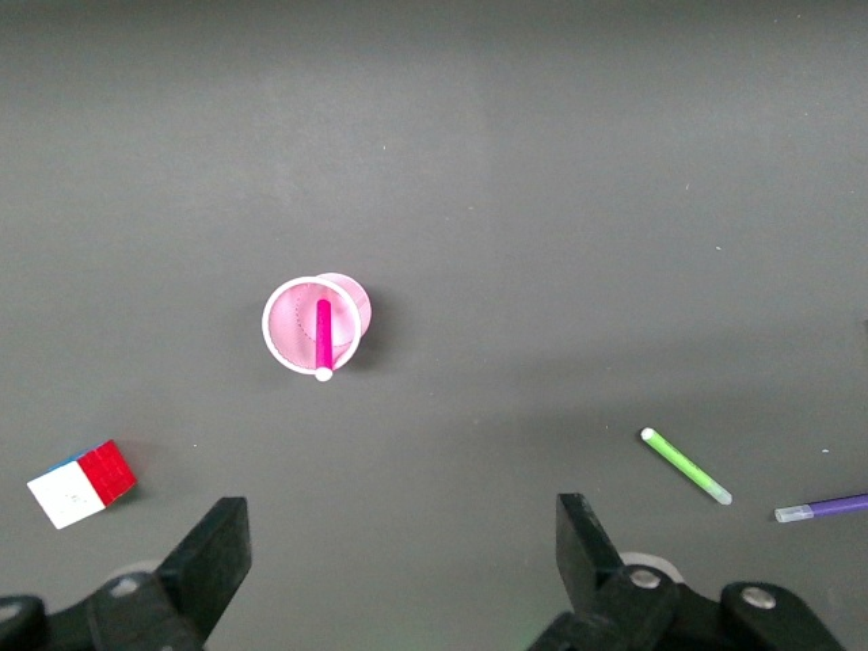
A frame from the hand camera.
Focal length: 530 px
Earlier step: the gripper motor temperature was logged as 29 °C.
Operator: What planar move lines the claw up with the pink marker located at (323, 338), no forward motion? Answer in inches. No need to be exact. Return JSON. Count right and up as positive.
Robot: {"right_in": -4, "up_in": 1}
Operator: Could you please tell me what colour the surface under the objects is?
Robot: The surface is grey.
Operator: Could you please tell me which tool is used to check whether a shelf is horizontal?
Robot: A spirit level
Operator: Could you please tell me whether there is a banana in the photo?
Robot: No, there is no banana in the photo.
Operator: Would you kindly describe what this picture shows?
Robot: A robot gripper's two black fingers reach over a grey surface holding a pink cup with a marker in it, a cube with coloured faces, and two more markers lying loose.
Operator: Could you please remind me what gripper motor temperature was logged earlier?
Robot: The logged gripper motor temperature was 29 °C.
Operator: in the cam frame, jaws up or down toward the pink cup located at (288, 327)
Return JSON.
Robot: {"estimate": "up"}
